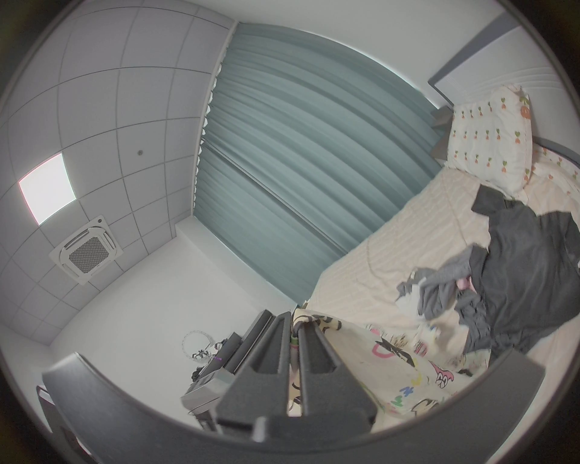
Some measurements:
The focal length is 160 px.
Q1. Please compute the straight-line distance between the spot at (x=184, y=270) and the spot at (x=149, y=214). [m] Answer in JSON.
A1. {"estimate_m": 1.23}

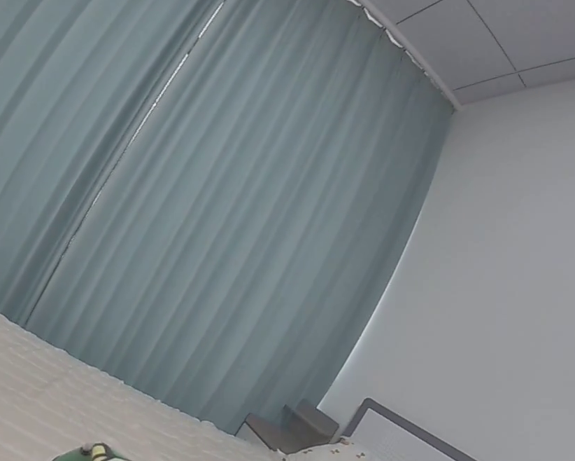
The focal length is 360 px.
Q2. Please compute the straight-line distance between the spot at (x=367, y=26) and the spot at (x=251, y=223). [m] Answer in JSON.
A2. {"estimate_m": 1.53}

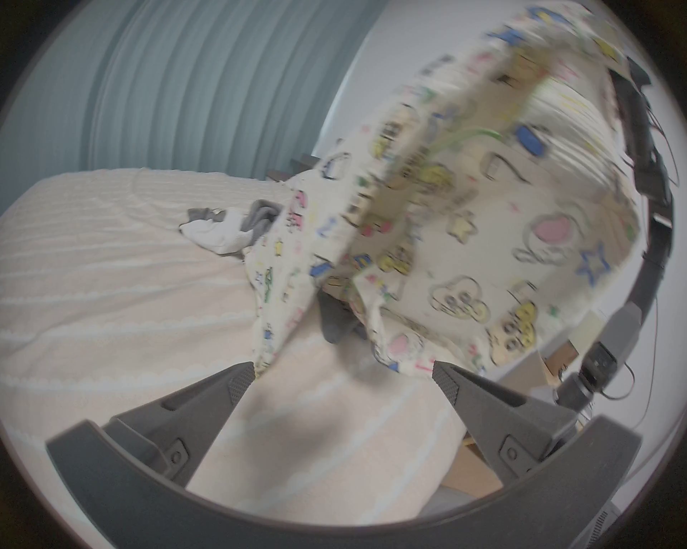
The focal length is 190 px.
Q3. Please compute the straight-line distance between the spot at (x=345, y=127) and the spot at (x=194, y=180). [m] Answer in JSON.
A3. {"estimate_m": 1.12}

